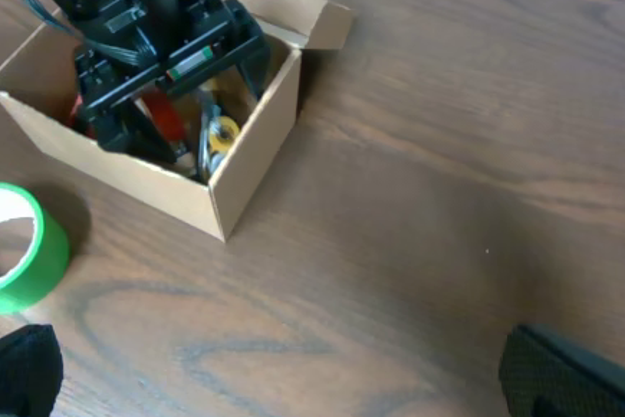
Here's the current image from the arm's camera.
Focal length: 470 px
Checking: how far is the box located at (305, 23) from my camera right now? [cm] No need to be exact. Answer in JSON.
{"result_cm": 37}
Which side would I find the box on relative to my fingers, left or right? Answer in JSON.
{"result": "right"}
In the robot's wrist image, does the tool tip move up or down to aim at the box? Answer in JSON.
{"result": "up"}
